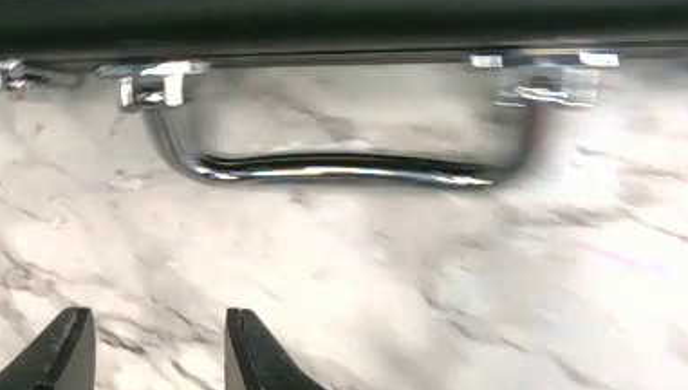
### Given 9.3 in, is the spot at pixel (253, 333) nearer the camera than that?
Yes

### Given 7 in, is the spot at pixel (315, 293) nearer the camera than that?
No

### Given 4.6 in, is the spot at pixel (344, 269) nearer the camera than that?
No

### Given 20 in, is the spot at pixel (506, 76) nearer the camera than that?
Yes

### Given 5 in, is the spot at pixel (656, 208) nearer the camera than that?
No

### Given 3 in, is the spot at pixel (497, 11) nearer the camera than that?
No

